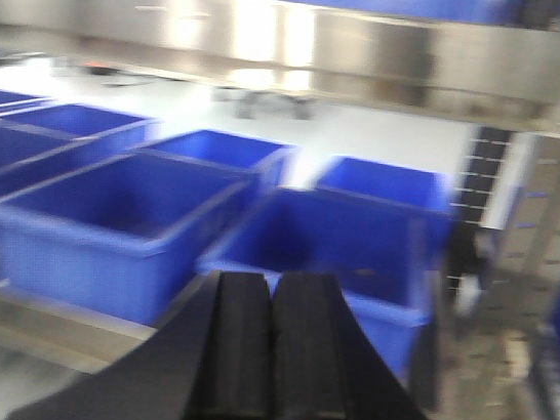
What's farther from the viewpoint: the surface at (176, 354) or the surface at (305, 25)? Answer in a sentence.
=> It would be the surface at (305, 25).
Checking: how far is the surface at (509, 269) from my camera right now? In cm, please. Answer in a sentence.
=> It's roughly 76.6 centimeters from the lens.
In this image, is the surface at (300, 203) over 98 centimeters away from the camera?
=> yes
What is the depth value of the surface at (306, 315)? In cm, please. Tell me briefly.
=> Estimated at 10.4 centimeters.
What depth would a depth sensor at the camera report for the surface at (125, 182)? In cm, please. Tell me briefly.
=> Depth: 124.6 centimeters.
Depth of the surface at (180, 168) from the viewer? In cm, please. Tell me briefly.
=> Somewhere near 120.4 centimeters.
